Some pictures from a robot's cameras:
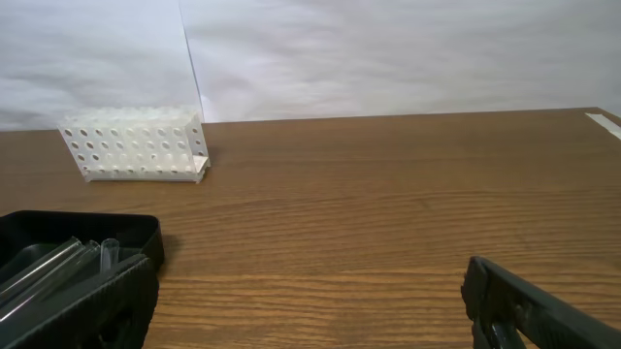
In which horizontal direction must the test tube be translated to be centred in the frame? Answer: right
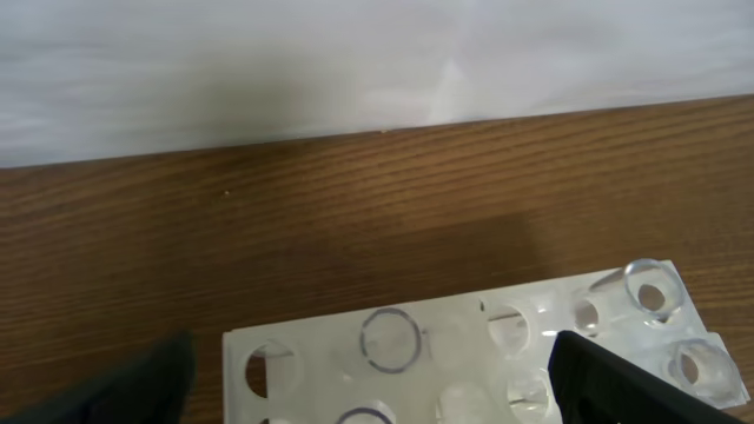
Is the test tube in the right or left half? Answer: right
